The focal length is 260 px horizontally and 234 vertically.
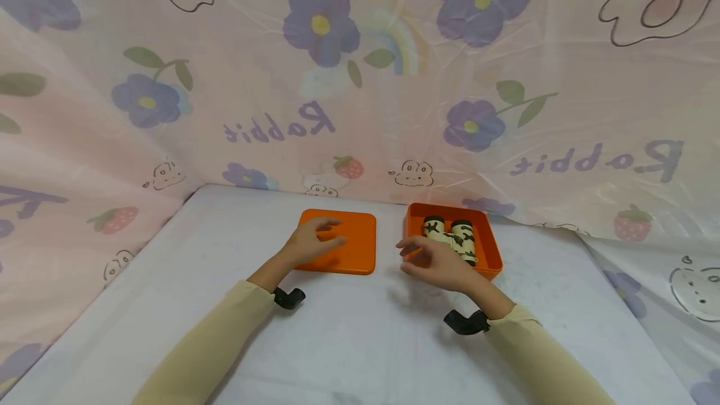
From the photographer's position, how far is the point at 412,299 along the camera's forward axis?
0.502m

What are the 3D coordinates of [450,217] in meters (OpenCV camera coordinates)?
(0.220, 0.042, 0.628)

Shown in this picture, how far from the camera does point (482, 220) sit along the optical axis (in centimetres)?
60.5

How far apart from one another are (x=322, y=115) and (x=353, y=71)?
0.356 feet

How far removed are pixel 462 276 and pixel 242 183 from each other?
596mm

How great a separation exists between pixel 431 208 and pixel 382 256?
175mm

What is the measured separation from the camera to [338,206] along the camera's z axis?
70.5 centimetres

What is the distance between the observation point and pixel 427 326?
1.525 feet

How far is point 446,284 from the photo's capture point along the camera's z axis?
0.386 metres

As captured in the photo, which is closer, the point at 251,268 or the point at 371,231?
the point at 251,268

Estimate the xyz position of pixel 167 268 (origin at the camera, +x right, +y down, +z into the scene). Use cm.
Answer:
(-37.1, 14.5, 51.2)

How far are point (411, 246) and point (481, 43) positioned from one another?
0.362 metres

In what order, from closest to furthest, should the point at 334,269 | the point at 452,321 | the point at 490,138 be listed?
the point at 452,321 → the point at 490,138 → the point at 334,269

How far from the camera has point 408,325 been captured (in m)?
0.464

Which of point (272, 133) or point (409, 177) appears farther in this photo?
point (409, 177)

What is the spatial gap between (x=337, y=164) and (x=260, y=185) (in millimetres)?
238

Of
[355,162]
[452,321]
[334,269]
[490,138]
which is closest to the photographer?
[452,321]

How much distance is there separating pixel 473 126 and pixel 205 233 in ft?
2.003

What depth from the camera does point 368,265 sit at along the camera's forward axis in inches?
21.59

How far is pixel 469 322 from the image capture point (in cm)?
39.6

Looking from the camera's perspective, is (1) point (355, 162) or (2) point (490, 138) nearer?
(2) point (490, 138)

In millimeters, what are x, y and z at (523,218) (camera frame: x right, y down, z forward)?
(408, 47, 648)

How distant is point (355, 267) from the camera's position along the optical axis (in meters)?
0.542
